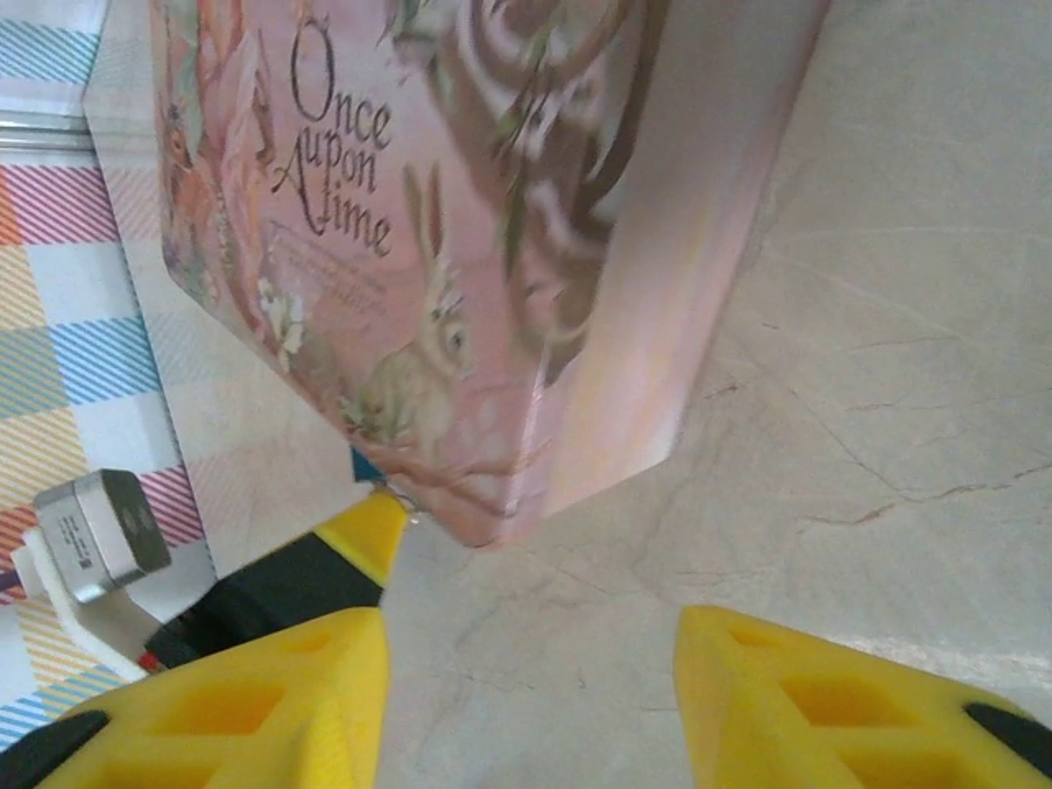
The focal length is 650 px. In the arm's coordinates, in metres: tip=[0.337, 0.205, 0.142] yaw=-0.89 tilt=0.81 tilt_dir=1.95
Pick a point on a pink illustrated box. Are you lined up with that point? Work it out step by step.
Pink illustrated box: pixel (444, 214)
Where the gripper would land if lowered vertically: (854, 439)
Gap right in the image ≈ -0.071 m
Gap up in the image ≈ 0.061 m
Image right, in the arm's axes = (cos(yaw), sin(yaw)) = (cos(-0.89), sin(-0.89)) = (0.629, -0.777)
Image up, in the arm's axes = (-sin(yaw), cos(yaw)) = (0.777, 0.629)
Move = gap right × image right + gap up × image up = -0.071 × (0.629, -0.777) + 0.061 × (0.777, 0.629) = (0.003, 0.094) m
New position = tip + move = (0.337, 0.205) + (0.003, 0.094) = (0.340, 0.299) m
Length of the move = √(0.003² + 0.094²) = 0.094 m
Lined up (within 0.02 m)? 0.094 ≥ 0.02, so no
